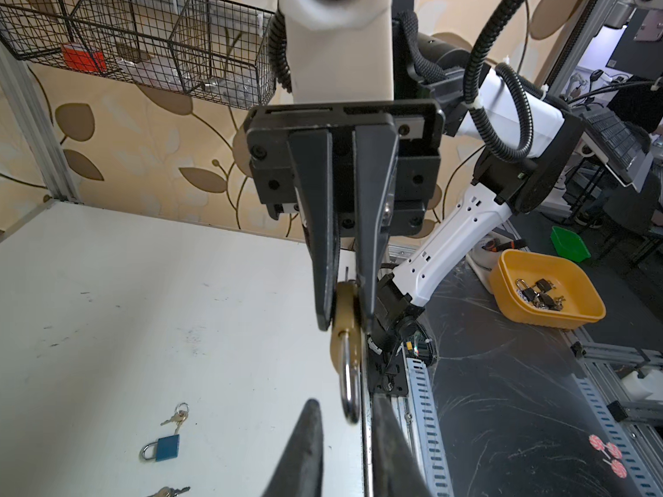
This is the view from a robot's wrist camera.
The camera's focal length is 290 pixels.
<question>Is the Euclidean distance from the gripper fingertips to the brass padlock at pixel (345, 345) at most 4 cm? Return a boolean.</question>
<answer>True</answer>
<question>Relative to the line the gripper points along, is the shackle at pixel (350, 391) at most 2 cm off? Return a boolean.</question>
<answer>True</answer>
